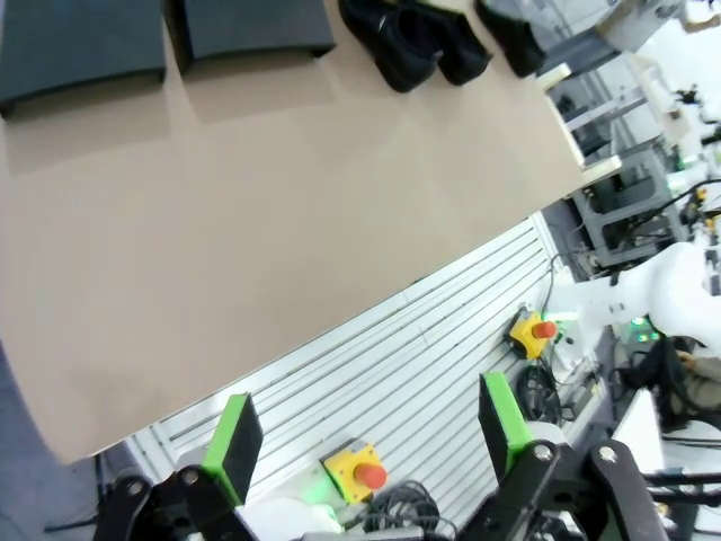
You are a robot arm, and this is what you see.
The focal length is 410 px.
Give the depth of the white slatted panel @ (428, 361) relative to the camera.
0.748 metres
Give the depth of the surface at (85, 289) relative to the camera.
0.372 metres
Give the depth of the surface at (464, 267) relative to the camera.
0.836 metres
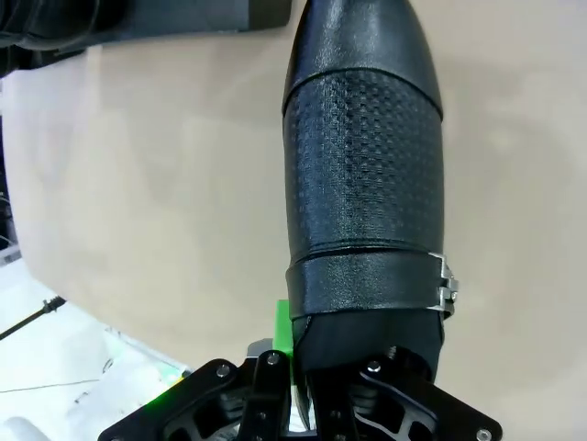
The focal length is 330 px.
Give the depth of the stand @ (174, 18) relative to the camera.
0.177 metres
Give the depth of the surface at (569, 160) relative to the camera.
0.175 metres
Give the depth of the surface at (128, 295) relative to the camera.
0.383 metres
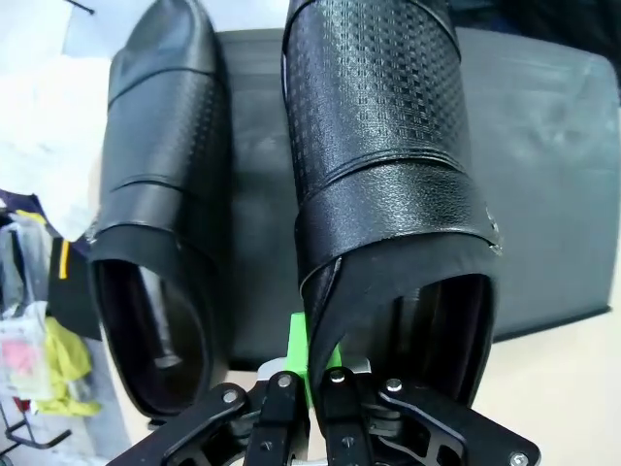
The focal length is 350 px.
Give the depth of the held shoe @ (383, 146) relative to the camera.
0.105 metres
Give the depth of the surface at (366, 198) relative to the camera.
0.101 metres
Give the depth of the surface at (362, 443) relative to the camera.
0.078 metres
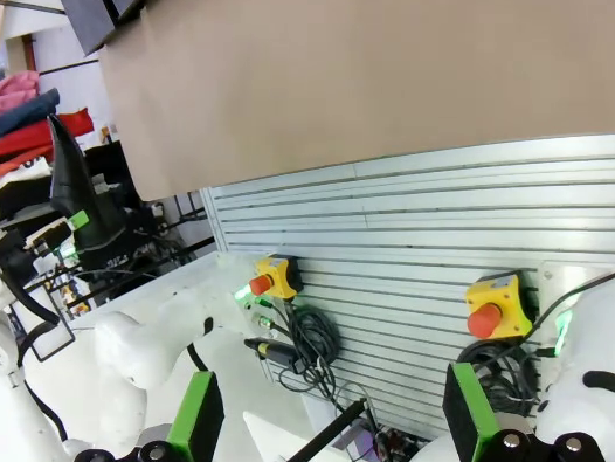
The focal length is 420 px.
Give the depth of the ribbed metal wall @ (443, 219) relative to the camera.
0.606 metres
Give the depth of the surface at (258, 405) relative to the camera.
1.167 metres
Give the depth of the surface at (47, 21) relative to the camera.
3.220 metres
